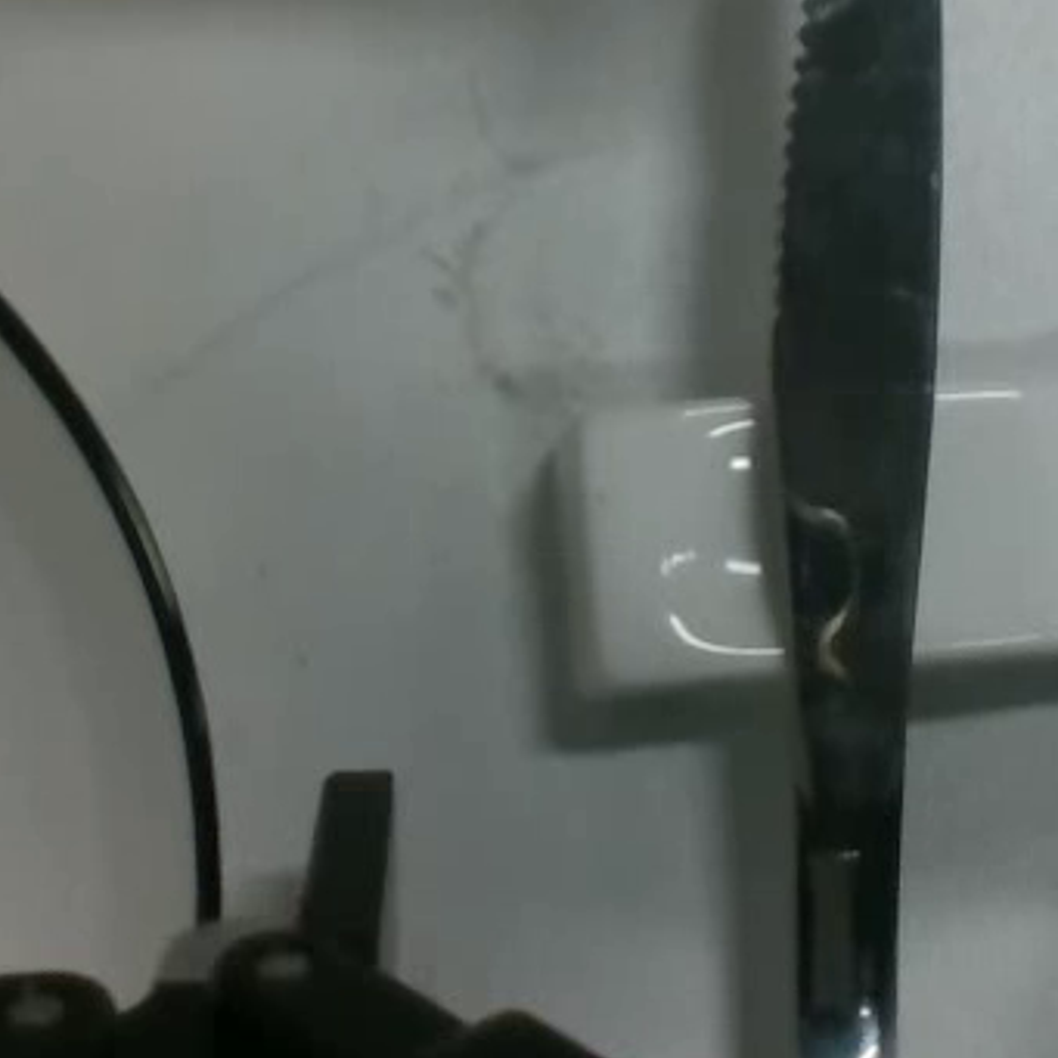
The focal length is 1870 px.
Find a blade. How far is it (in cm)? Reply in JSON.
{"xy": [864, 184], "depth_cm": 21.1}
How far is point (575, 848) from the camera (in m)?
0.205
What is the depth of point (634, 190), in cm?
22.0
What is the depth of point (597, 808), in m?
0.206
